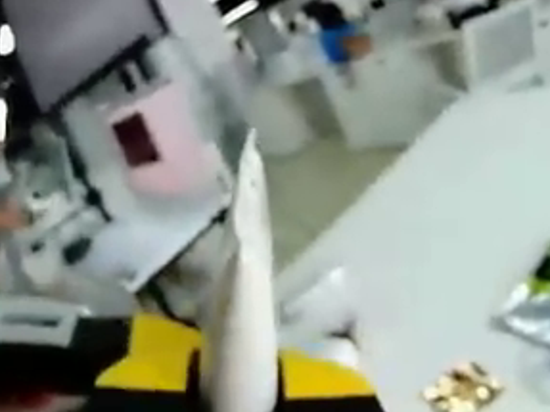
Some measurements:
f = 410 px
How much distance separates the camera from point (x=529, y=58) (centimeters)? Approx. 156.6 centimeters
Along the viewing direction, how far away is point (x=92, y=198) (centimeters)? Approx. 147.8 centimeters
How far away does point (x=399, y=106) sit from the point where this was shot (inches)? Approx. 108.5 inches
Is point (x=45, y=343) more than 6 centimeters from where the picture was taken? Yes
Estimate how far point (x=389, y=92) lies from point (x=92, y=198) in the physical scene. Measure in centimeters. Approx. 212.1 centimeters
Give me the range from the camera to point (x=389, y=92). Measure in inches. Approx. 107.5 inches
